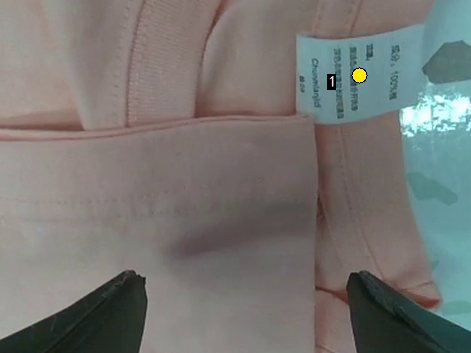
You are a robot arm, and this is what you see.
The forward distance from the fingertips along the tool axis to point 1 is 4 cm.
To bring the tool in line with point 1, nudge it right.
